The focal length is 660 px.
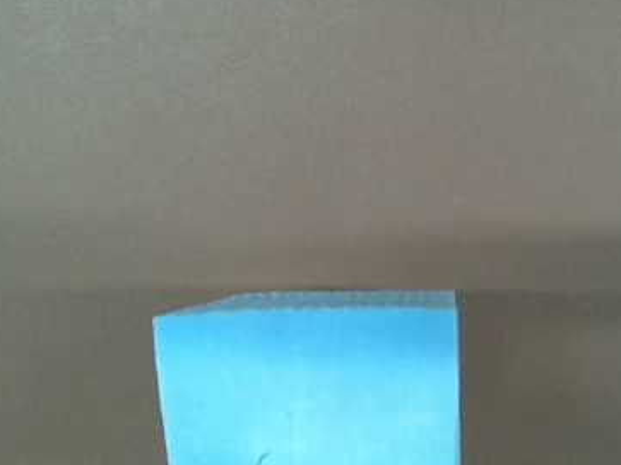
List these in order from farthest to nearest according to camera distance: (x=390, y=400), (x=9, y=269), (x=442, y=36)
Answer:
(x=9, y=269)
(x=442, y=36)
(x=390, y=400)

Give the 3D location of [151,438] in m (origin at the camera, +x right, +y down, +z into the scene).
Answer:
(-0.056, 0.073, 0.236)

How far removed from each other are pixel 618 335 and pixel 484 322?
0.147ft

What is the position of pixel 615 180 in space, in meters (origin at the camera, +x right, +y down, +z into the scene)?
(0.097, -0.017, 0.203)

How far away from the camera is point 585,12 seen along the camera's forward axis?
198 millimetres

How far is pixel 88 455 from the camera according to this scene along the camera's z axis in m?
0.240

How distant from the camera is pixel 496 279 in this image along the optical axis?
213 millimetres

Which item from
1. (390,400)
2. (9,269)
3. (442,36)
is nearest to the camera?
(390,400)

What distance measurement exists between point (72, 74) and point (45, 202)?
0.140 feet

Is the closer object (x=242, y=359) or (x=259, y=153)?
(x=242, y=359)

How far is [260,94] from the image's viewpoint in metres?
0.214

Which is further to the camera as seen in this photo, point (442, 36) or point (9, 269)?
point (9, 269)

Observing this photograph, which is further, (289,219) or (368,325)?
(289,219)

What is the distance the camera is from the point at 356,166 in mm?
213

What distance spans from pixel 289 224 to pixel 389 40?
66 millimetres

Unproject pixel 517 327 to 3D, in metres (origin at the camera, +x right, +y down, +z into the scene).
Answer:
(0.069, 0.032, 0.214)

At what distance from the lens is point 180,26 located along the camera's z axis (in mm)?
214

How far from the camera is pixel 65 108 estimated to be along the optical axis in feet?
0.729

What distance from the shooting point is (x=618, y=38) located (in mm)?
197

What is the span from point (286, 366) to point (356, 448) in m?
0.020

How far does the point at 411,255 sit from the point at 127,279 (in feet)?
0.313

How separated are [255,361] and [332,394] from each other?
0.051 ft

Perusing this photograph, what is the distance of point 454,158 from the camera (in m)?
0.209
